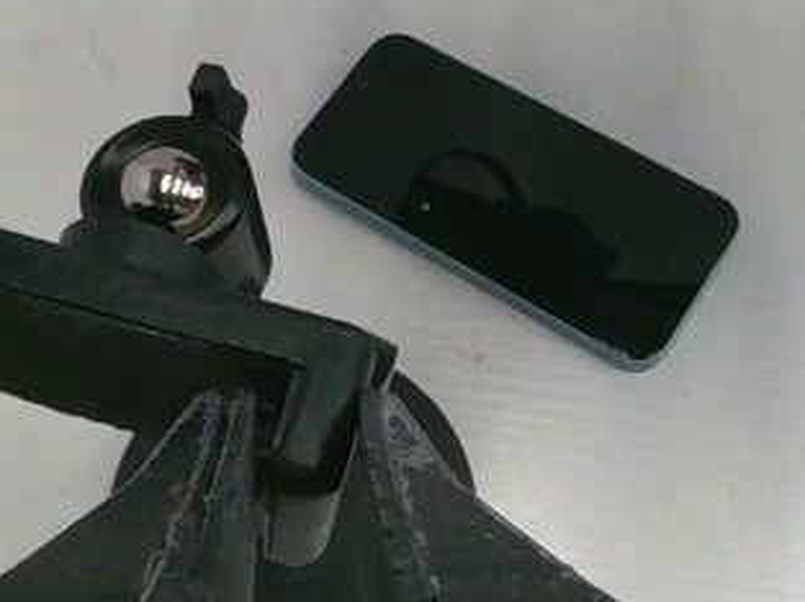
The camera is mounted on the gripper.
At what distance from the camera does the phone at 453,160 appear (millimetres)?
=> 393 millimetres
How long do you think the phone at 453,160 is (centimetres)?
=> 14.4 centimetres
